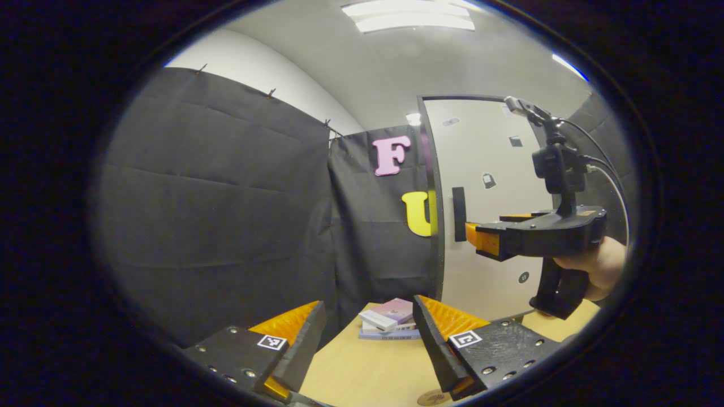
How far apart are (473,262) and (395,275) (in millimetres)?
694

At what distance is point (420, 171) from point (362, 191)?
43.6cm

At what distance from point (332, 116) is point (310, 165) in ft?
4.702

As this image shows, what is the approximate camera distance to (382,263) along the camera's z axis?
42.46 inches

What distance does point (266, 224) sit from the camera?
2.680 feet

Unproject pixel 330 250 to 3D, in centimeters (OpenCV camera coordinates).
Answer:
(-20.9, 34.2, 115.5)

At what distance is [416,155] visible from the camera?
1230mm

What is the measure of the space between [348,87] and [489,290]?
286.7 cm

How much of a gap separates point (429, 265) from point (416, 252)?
0.405 feet

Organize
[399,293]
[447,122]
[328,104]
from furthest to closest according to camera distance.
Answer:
[328,104] → [399,293] → [447,122]

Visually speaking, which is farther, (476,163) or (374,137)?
(374,137)

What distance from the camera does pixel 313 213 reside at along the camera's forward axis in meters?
1.128

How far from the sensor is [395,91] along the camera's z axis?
2.149m

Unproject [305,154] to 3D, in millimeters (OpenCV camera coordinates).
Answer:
(-389, -399, 1147)

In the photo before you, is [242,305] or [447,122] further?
[242,305]

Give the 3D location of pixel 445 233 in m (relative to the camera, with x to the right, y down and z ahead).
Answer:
(0.235, 0.088, 0.463)

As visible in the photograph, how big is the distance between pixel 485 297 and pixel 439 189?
0.427 metres

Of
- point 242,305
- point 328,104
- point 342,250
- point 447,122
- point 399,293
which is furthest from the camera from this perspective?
point 328,104

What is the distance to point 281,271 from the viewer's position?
32.78 inches

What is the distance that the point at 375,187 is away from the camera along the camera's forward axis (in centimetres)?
125.1

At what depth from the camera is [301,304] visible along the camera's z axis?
86.6 cm

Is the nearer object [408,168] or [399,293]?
[399,293]

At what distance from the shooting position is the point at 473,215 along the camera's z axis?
441 mm
